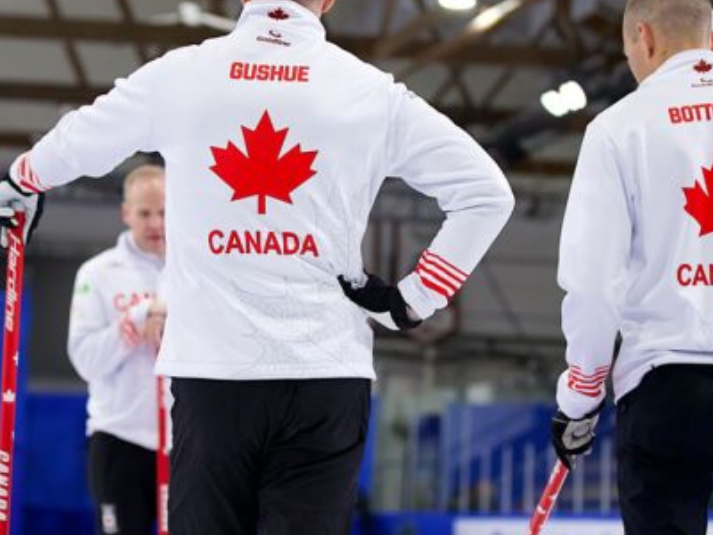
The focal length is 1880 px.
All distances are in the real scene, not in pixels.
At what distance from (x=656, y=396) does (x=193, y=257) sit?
108cm

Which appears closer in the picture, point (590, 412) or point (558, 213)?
point (590, 412)

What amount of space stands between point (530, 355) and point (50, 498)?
10305 mm

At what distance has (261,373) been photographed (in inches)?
139

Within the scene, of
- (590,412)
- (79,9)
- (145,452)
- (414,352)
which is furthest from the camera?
(414,352)

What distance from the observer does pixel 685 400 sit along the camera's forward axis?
13.0ft

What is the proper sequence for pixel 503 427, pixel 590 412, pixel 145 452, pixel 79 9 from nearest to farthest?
1. pixel 590 412
2. pixel 145 452
3. pixel 503 427
4. pixel 79 9

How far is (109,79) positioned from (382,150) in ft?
86.3

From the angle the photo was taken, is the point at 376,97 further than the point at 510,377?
No

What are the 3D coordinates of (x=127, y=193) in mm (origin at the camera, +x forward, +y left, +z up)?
(6608, 804, 260)

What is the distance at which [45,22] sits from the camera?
22568 mm

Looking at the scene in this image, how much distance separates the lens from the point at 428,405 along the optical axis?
941 inches

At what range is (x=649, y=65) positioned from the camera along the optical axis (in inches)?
171

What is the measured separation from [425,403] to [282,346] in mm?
20559

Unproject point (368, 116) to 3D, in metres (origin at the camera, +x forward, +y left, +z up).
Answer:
(3.67, -0.02, 0.29)

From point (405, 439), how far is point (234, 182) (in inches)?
821

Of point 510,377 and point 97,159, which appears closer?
point 97,159

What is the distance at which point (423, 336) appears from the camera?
32957 mm

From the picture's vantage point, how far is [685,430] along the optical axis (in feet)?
13.0

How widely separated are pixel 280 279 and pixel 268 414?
261 millimetres

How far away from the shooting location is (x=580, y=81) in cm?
2180

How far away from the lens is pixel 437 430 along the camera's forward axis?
77.0 feet

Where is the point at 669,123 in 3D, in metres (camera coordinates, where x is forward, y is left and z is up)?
(4.14, -0.69, 0.32)
